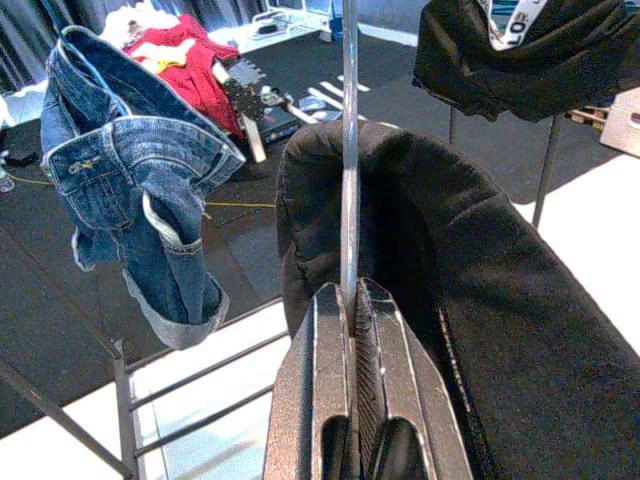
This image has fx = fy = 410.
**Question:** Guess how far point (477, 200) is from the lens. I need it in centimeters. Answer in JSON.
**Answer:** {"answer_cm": 10.8}

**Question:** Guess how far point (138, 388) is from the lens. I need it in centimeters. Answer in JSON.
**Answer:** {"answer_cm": 98.5}

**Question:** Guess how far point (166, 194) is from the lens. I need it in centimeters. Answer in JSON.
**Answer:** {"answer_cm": 36.8}

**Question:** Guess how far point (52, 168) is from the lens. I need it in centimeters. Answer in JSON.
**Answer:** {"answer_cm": 36.1}

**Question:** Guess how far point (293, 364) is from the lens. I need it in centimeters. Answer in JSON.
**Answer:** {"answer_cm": 7.5}

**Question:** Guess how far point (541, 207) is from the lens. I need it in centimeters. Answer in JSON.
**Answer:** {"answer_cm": 88.4}

